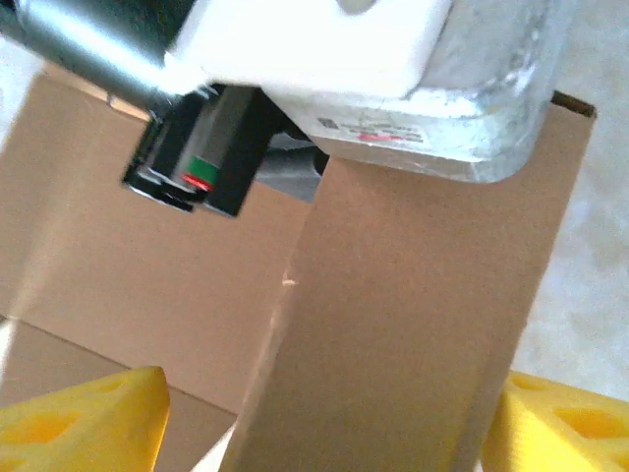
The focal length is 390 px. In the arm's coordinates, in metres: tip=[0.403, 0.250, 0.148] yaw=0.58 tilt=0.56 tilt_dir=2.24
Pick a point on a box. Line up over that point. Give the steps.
Box: at (376, 302)
Spot straight below the gripper: (317, 386)
Offset right in the image ~ 0.013 m
Offset up in the image ~ 0.020 m
Image right, in the arm's axes = (cos(yaw), sin(yaw)) = (cos(0.58), sin(0.58)) = (0.836, 0.548)
Image up, in the arm's axes = (-sin(yaw), cos(yaw)) = (-0.548, 0.836)
Move = offset right * image right + offset up * image up = 0.013 * (0.836, 0.548) + 0.020 * (-0.548, 0.836) = (0.000, 0.024) m
New position = tip + move = (0.403, 0.250) + (0.000, 0.024) = (0.403, 0.274) m
Distance to move = sqrt(0.000**2 + 0.024**2) = 0.024 m
Lined up to begin with (within 0.02 m)? 0.024 >= 0.02, so no
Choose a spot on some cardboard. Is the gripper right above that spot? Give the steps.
Cardboard: at (414, 275)
Spot straight below the gripper: (317, 386)
Offset right in the image ~ 0.020 m
Offset up in the image ~ 0.025 m
Image right, in the arm's axes = (cos(yaw), sin(yaw)) = (cos(0.58), sin(0.58)) = (0.836, 0.548)
Image up, in the arm's axes = (-sin(yaw), cos(yaw)) = (-0.548, 0.836)
Move = offset right * image right + offset up * image up = 0.020 * (0.836, 0.548) + 0.025 * (-0.548, 0.836) = (0.003, 0.032) m
New position = tip + move = (0.403, 0.250) + (0.003, 0.032) = (0.406, 0.282) m
Distance to move = sqrt(0.003**2 + 0.032**2) = 0.032 m
Lined up (within 0.02 m)? 0.032 >= 0.02, so no
